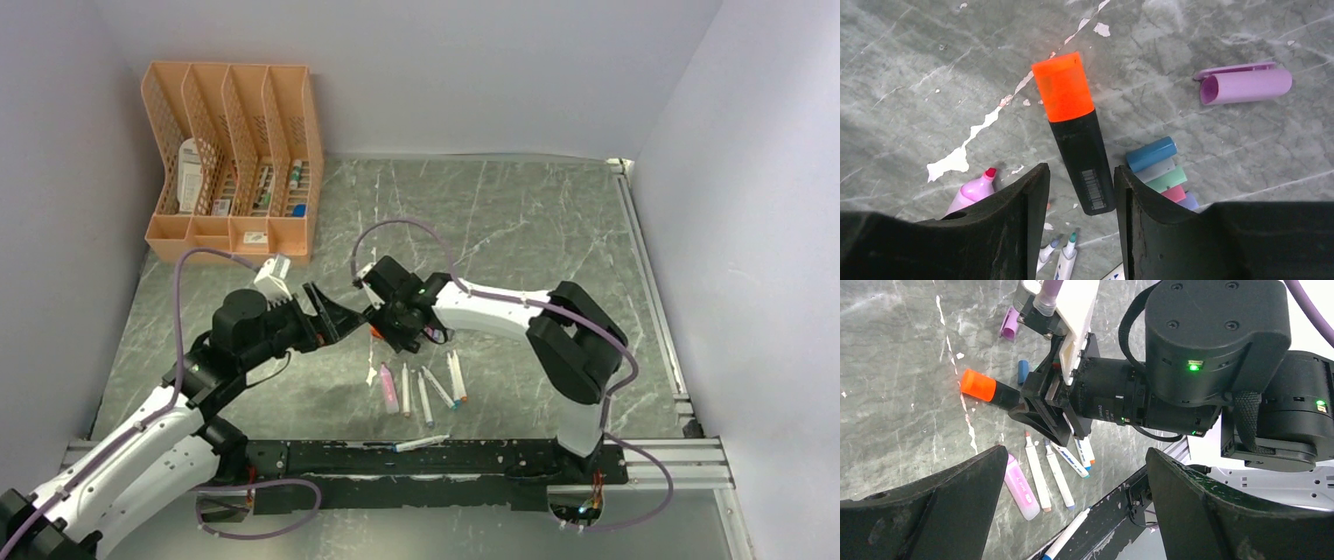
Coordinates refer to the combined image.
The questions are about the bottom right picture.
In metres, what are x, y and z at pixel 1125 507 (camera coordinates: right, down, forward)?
(0.076, 0.168, 0.494)

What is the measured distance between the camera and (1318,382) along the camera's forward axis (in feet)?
0.552

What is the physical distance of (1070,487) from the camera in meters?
0.386

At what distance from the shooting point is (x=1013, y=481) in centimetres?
29.6

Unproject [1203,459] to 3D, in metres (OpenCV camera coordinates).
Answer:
(0.367, 0.120, 0.786)

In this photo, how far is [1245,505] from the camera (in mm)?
66

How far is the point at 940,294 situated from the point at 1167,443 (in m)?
0.598

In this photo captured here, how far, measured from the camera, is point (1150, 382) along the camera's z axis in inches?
6.60

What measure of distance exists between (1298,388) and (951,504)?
8.34 inches

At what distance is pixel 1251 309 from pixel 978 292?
0.950 ft

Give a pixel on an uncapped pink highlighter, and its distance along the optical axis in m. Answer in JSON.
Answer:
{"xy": [1021, 487], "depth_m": 0.302}

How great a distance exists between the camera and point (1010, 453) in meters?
0.301

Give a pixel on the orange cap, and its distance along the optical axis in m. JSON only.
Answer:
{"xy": [978, 385], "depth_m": 0.269}

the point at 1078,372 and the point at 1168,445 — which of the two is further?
the point at 1168,445

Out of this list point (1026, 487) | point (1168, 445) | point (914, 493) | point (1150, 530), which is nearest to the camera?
point (914, 493)

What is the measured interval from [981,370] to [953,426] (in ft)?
0.236

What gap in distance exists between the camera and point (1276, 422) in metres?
0.166

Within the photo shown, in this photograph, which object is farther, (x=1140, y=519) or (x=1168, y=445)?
(x=1168, y=445)

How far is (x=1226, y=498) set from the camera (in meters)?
0.074
